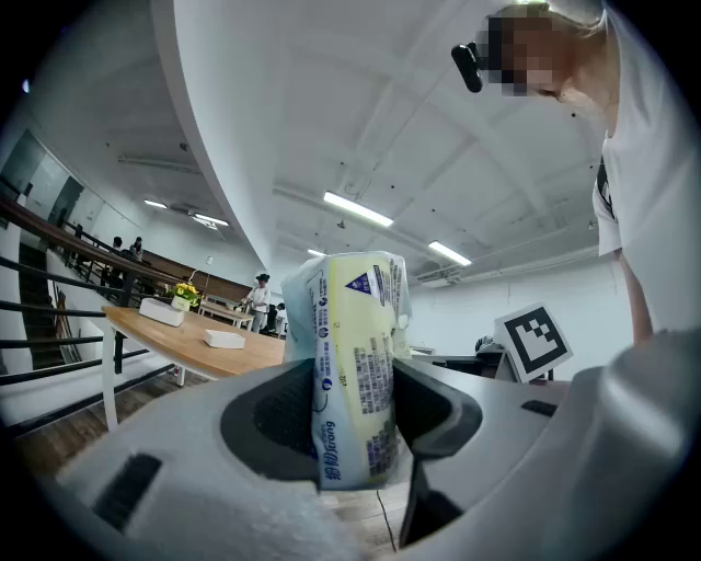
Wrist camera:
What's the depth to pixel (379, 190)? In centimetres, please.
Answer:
It's 316.2 cm away.
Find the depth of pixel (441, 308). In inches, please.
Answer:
211.5 in.
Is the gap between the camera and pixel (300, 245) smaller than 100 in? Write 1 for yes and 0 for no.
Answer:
0
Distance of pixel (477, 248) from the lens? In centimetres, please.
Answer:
It's 411.2 cm away.
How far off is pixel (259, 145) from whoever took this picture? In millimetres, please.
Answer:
Roughly 1880 mm from the viewpoint.
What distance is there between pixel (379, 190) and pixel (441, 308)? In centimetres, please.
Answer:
About 447.9 cm.
